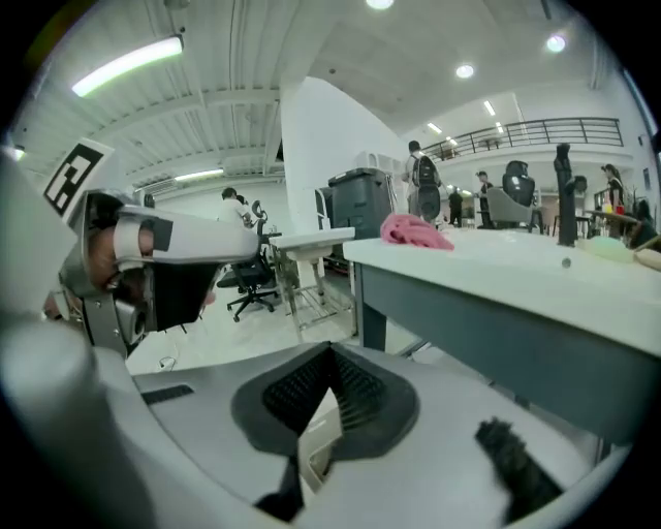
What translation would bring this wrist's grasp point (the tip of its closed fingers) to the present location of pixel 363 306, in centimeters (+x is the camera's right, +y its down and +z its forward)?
(6.3, 2.2, 18.0)

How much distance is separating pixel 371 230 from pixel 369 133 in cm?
262.4

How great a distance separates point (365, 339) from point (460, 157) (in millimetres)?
6601

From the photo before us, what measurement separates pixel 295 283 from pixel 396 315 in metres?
2.037

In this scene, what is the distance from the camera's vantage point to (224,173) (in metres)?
3.310

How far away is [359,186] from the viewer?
1294 millimetres

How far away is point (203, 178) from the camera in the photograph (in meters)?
3.109

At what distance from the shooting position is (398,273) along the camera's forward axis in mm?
191

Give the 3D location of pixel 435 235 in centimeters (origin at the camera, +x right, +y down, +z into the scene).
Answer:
(18.3, -5.7, 24.7)

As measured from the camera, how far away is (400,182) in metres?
2.834

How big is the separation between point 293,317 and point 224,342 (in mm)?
828

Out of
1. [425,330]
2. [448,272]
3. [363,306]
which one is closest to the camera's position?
[448,272]

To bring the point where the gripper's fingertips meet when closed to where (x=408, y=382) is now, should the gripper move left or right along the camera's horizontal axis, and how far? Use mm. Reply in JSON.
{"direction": "right", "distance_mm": 47}

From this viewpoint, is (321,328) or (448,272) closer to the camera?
(448,272)

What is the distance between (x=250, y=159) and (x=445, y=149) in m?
6.731

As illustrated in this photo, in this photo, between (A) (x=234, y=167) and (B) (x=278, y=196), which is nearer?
(A) (x=234, y=167)

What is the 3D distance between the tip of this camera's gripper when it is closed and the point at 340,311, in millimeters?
985

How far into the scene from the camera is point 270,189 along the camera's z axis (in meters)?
4.137

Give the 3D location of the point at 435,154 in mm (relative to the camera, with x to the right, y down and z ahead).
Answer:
(4102, -4524, 4785)

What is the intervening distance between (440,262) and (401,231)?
0.414 feet

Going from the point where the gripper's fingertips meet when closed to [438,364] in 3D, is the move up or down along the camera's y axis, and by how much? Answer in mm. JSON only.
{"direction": "down", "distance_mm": 224}

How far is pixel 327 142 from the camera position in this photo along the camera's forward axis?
2085mm

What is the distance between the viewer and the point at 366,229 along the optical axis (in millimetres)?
1359

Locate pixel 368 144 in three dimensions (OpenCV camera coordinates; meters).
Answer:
(0.670, -2.363, 2.504)

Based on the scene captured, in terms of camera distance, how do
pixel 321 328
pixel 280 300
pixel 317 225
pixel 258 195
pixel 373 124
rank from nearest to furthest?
1. pixel 321 328
2. pixel 317 225
3. pixel 280 300
4. pixel 373 124
5. pixel 258 195

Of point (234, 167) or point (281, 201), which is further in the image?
point (281, 201)

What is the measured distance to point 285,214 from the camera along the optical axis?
444.4cm
